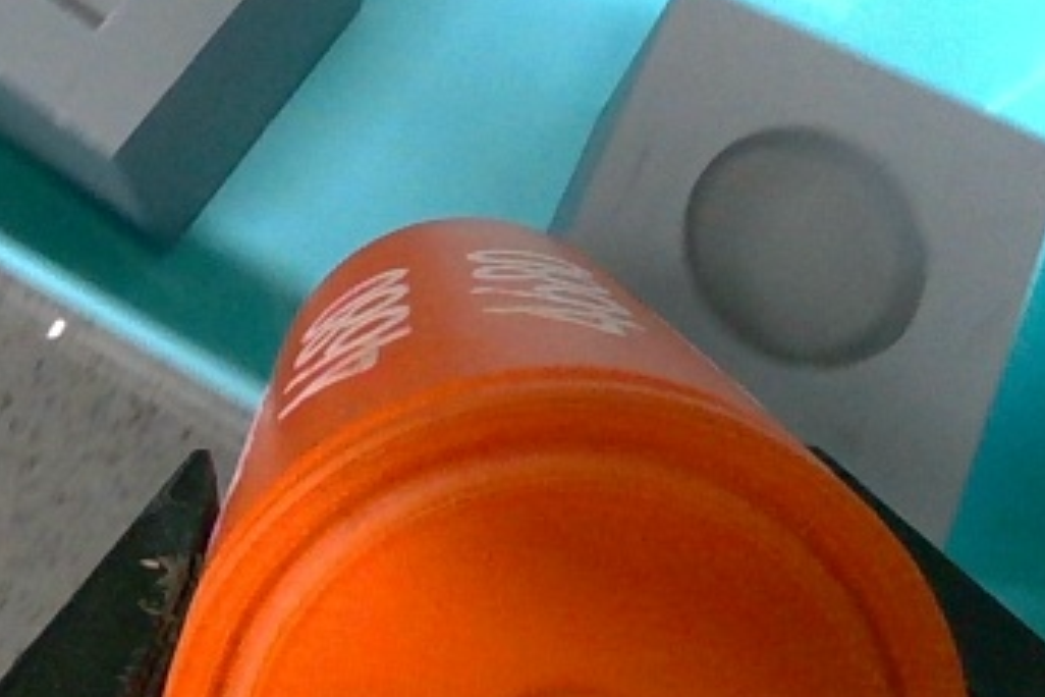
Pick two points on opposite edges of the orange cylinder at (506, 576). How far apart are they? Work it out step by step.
Real size ≈ 3.9 cm
Opposite edges: (206, 576), (921, 576)
Size in pixels = 921 − 206 = 715 px
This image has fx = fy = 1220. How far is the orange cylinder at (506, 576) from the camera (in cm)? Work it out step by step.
Depth = focal length × real size ÷ size in pixels = 1220 × 3.9 ÷ 715 = 6.7 cm
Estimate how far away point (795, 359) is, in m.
0.240
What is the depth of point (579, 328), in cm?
8.0
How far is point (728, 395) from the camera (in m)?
0.072
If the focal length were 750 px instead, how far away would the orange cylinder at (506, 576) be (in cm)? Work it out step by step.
Depth = focal length × real size ÷ size in pixels = 750 × 3.9 ÷ 715 = 4.1 cm
